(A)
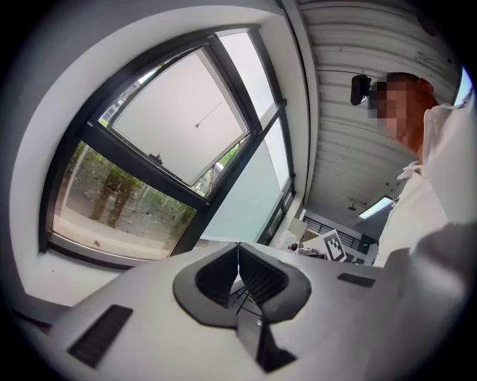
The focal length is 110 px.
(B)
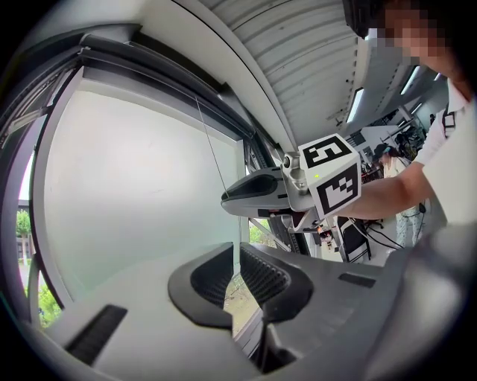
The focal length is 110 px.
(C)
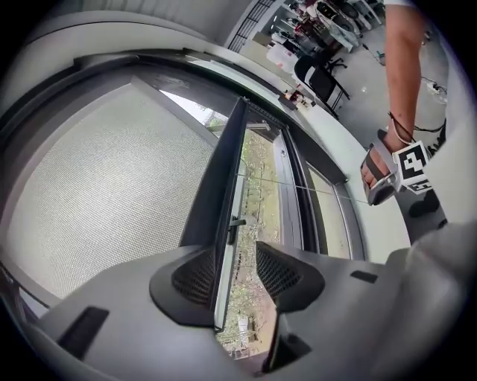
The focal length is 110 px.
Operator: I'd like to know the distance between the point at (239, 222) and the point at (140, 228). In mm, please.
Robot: 304 mm
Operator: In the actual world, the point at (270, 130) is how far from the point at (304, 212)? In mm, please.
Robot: 428 mm
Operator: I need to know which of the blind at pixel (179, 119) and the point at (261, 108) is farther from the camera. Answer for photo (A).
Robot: the point at (261, 108)
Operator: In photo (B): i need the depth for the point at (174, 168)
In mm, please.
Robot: 355 mm
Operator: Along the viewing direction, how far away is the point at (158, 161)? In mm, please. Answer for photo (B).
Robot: 312 mm
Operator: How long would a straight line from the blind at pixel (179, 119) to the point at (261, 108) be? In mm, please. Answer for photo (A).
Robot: 910 mm
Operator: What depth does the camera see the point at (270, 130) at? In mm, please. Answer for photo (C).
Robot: 491 mm
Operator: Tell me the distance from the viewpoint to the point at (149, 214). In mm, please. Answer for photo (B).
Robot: 280 mm
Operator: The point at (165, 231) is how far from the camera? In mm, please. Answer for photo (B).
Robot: 311 mm
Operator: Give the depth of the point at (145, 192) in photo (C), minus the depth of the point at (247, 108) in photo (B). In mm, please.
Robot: -966 mm
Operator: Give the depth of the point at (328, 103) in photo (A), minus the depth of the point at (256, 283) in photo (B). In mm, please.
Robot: 953 mm
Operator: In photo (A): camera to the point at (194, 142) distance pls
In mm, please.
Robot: 838 mm
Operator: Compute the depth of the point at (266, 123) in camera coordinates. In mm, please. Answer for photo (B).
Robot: 1619 mm
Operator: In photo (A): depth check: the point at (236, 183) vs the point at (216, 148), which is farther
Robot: the point at (236, 183)
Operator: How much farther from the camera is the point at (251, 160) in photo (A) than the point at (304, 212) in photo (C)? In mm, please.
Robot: 1009 mm
